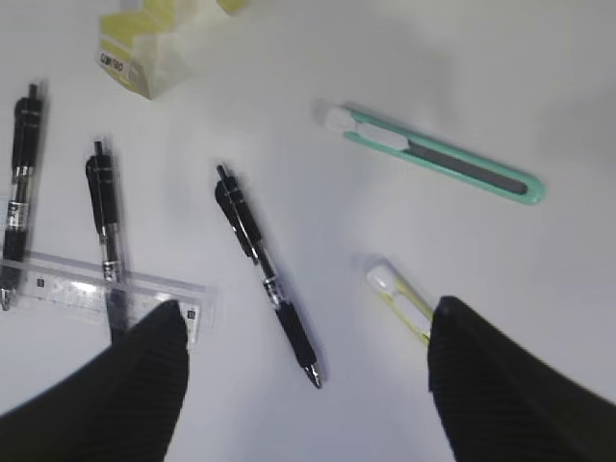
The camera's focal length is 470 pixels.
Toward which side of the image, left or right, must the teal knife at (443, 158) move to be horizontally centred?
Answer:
Left
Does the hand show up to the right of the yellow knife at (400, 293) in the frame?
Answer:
Nope
